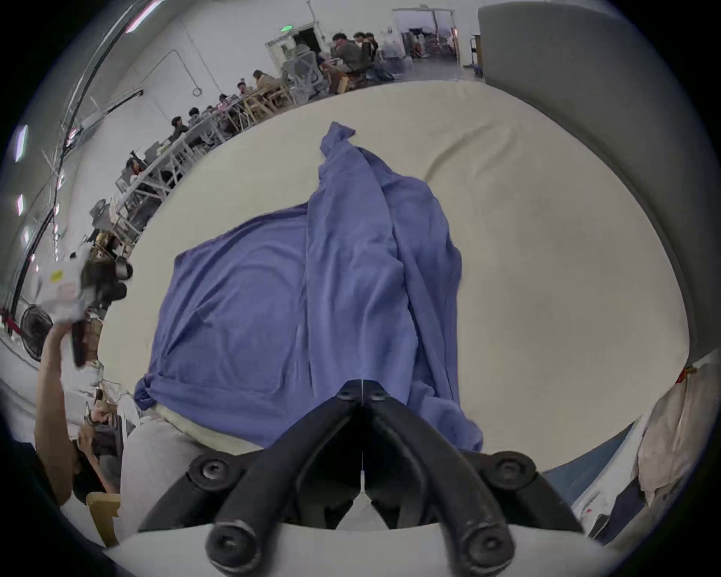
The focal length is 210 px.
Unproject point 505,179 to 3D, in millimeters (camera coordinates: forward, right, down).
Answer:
(273, 243, -182)

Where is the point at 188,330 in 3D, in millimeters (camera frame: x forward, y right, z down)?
(278, -289, 70)

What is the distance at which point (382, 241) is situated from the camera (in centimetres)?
24.9

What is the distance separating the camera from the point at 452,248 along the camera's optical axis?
235 millimetres

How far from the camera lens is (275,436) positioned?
0.618ft

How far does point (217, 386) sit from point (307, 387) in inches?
5.61

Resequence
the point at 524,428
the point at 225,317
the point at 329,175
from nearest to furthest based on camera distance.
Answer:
the point at 524,428 < the point at 225,317 < the point at 329,175

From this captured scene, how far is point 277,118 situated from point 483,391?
1.416 metres

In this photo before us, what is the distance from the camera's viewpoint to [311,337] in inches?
8.67

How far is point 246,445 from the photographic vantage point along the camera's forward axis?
0.191m

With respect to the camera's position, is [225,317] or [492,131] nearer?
[225,317]

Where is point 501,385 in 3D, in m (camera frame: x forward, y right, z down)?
(0.161, 0.135, 0.092)

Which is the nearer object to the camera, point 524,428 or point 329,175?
point 524,428

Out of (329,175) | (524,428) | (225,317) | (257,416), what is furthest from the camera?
(329,175)

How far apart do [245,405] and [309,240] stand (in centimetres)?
23.3

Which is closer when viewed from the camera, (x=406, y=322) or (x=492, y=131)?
(x=406, y=322)

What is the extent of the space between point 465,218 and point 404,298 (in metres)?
0.147

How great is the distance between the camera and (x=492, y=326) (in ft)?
0.621

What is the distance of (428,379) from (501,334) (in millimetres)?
88

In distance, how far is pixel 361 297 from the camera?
0.730ft

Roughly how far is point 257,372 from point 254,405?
41 millimetres

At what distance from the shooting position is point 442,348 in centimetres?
19.0

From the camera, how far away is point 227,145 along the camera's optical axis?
93.8 centimetres
